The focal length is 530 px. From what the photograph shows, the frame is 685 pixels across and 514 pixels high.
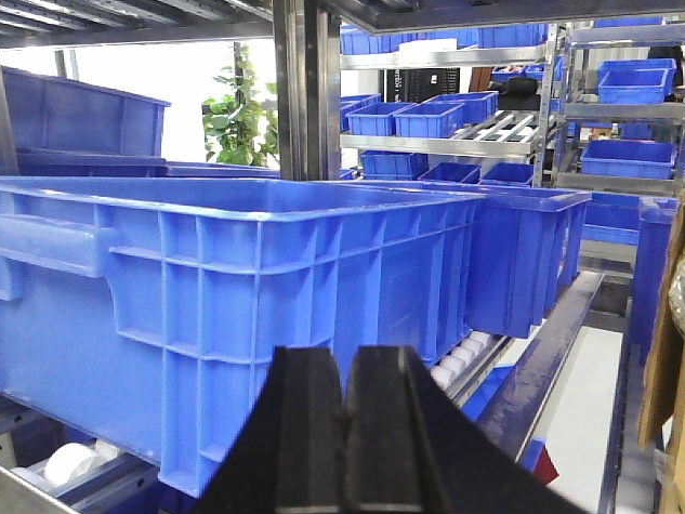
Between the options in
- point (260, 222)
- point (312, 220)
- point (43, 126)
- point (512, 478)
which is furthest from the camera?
point (43, 126)

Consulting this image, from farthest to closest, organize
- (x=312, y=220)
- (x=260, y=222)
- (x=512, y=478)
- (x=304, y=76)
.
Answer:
(x=304, y=76) > (x=312, y=220) > (x=260, y=222) > (x=512, y=478)

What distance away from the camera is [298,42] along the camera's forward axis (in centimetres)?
90.6

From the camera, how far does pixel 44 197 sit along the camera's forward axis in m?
0.329

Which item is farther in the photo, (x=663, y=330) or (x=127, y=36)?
(x=127, y=36)

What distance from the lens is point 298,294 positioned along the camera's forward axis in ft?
0.999

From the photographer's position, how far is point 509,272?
621 mm

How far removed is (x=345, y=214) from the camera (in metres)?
0.320

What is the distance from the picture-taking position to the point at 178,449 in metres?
0.312

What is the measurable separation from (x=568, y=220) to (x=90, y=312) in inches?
23.72

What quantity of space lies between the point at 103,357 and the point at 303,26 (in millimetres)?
724

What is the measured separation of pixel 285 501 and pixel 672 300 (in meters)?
0.277

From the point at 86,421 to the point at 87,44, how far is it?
1.189 m

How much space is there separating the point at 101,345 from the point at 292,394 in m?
0.280

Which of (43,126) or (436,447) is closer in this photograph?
(436,447)

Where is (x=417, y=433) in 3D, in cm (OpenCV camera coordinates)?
(1.2, 2.7, 8.5)

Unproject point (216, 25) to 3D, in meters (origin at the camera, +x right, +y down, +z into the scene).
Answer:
(-0.267, -0.493, 1.128)

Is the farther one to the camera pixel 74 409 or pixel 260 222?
pixel 74 409

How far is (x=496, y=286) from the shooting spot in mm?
629

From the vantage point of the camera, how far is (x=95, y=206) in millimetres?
302

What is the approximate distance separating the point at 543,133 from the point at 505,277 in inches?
85.74

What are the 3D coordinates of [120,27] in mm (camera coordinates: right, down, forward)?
(-526, -545, 1262)

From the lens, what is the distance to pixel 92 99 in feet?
3.833
